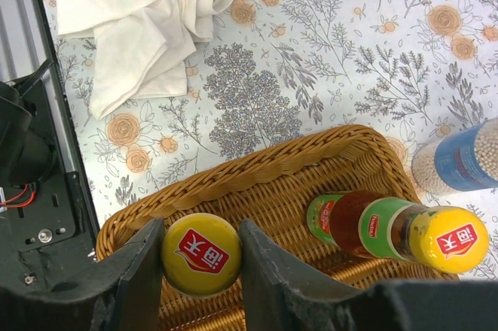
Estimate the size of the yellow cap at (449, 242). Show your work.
True span ≈ 3.2 cm
Endpoints: (449, 206), (449, 272)
Span in pixels = 272 - 206 = 66 px
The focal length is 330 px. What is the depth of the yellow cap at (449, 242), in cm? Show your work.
Depth = focal length × true span / span in pixels = 330 × 3.2 / 66 = 16.0 cm
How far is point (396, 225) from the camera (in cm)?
18.6
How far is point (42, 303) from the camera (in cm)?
4.3
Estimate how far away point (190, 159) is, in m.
0.37
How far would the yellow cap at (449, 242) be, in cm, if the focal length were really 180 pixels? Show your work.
Depth = focal length × true span / span in pixels = 180 × 3.2 / 66 = 8.7 cm
